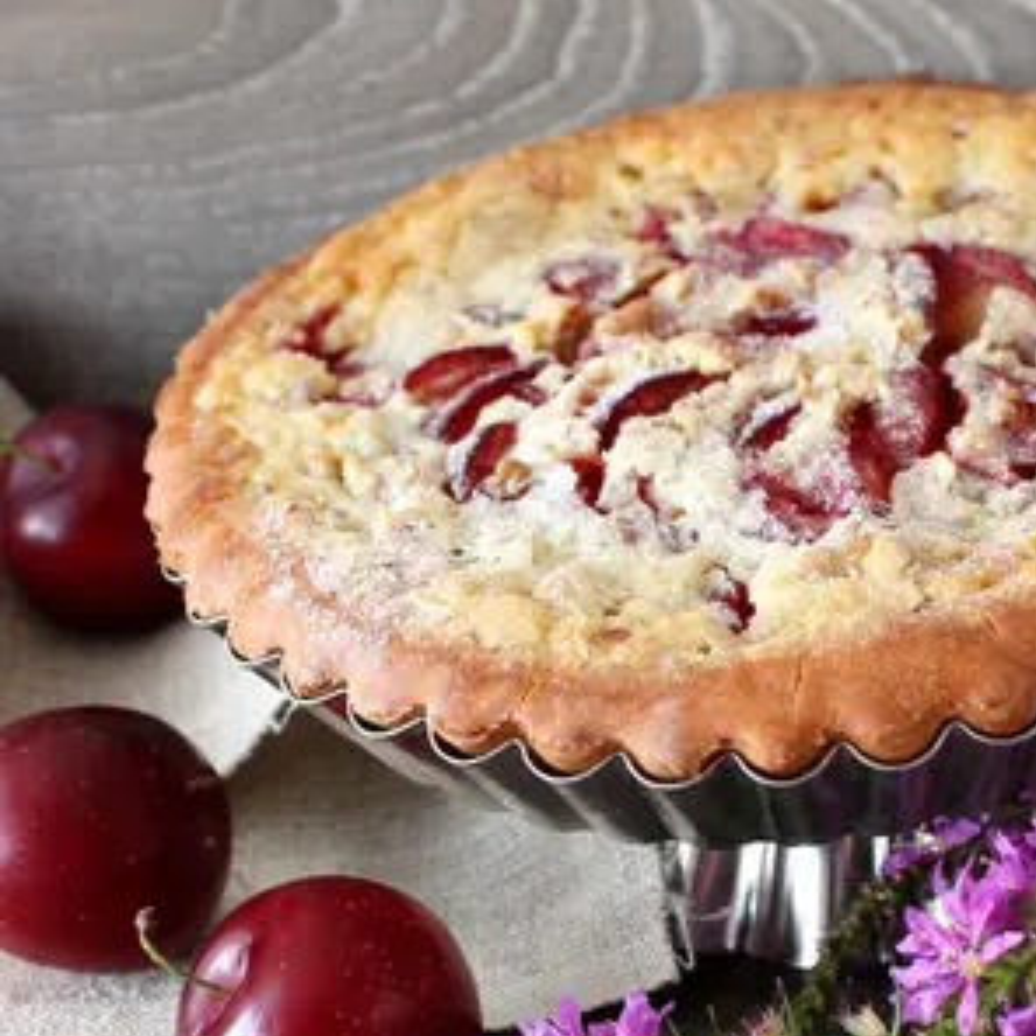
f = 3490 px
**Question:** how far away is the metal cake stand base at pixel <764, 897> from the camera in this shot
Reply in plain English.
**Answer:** Roughly 60.0 cm from the viewpoint.

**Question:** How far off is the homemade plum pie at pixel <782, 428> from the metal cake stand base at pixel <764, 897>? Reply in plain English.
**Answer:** I'd say 8.1 cm.

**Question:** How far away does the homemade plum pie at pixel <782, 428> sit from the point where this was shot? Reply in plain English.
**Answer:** 58.4 cm from the camera.

